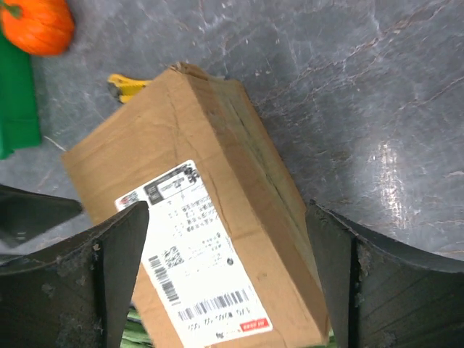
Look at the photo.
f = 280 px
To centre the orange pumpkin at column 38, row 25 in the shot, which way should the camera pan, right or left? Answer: left
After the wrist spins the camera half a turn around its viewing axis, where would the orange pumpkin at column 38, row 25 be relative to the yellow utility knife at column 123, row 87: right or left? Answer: right
